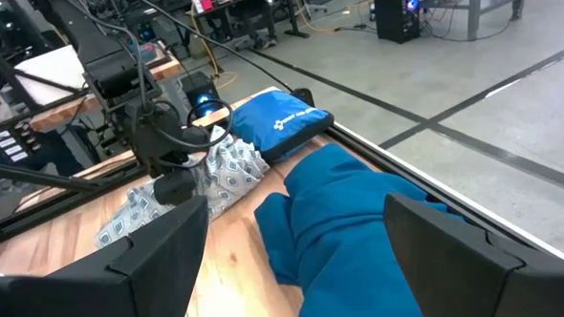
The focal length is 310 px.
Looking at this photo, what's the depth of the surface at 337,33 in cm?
436 cm

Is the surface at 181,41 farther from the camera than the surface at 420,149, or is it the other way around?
The surface at 181,41

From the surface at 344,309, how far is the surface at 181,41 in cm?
517 cm

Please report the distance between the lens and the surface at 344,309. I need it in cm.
28 cm

